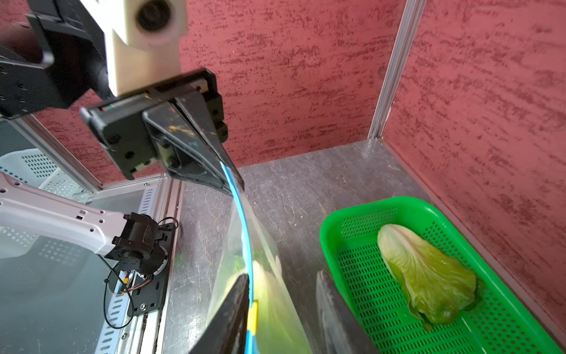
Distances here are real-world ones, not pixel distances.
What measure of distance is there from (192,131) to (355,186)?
554mm

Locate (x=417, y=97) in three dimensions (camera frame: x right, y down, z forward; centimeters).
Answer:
(40.7, -20.8, 58.3)

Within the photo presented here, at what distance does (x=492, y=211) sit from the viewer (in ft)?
1.47

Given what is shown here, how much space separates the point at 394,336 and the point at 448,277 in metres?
0.14

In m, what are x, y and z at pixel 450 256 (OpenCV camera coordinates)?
(0.340, 0.153, 0.392)

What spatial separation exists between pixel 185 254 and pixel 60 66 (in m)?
0.44

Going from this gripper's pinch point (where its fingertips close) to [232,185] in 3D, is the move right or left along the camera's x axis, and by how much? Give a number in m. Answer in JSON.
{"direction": "left", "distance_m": 0.033}

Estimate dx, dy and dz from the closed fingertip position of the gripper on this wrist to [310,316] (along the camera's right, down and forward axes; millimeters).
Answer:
(62, 218, 305)

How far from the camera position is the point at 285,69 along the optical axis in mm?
562

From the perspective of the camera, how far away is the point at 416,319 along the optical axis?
0.38 metres

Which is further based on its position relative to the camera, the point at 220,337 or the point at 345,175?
the point at 345,175

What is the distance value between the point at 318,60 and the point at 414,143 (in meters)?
0.39

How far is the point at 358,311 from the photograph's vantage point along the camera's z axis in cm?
39.4

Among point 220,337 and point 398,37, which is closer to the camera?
point 220,337

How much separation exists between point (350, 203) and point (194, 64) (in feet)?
1.77

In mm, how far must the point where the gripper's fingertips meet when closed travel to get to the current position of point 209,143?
101

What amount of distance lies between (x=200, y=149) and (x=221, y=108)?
0.07 m

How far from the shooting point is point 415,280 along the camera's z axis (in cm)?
35.4

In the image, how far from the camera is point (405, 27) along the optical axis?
54.2 cm

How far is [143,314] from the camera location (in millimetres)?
419

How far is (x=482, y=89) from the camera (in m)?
0.42

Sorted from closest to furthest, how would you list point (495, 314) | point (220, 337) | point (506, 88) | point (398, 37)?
point (220, 337) < point (495, 314) < point (506, 88) < point (398, 37)

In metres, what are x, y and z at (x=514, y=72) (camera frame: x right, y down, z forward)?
(0.433, -0.172, 0.364)

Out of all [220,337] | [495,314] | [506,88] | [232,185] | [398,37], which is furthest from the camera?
[398,37]

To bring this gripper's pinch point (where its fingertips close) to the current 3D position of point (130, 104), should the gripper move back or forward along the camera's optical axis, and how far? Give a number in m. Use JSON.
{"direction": "forward", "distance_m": 0.043}

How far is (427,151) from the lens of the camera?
23.07 inches

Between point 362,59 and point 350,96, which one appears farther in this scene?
point 350,96
